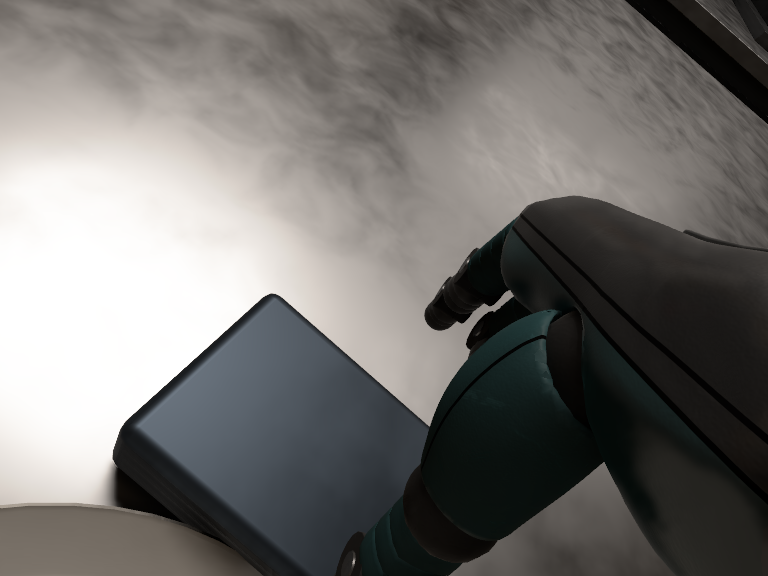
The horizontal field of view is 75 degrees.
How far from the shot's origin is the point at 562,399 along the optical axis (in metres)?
0.085

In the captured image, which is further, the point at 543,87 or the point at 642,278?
the point at 543,87

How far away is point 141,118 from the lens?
29.8 centimetres

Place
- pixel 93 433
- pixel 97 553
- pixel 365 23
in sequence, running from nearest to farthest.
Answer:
pixel 97 553 < pixel 93 433 < pixel 365 23

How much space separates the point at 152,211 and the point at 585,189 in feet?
1.456

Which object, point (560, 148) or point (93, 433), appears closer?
point (93, 433)

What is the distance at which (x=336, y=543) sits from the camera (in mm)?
187

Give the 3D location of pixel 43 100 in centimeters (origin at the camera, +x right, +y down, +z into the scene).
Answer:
(-18.3, -10.1, 27.1)

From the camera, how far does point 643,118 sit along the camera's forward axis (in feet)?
2.552

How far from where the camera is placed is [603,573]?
29.1 centimetres

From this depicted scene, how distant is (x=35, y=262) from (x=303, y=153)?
181 mm

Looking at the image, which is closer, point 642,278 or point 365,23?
point 642,278

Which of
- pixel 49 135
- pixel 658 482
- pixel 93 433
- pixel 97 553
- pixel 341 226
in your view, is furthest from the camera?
pixel 341 226

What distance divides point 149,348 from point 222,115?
174 millimetres

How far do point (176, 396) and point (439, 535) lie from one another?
0.401 feet

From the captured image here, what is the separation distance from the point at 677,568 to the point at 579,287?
0.044 metres

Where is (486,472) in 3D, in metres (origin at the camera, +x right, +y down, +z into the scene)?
(0.019, 0.034, 0.092)

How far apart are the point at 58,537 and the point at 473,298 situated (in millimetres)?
162

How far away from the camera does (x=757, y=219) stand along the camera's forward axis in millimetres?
796

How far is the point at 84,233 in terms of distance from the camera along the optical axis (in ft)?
0.801

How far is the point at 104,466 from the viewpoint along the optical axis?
199 millimetres

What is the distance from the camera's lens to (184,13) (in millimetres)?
367

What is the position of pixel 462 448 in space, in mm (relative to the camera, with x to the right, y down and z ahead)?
(15, 30, 94)
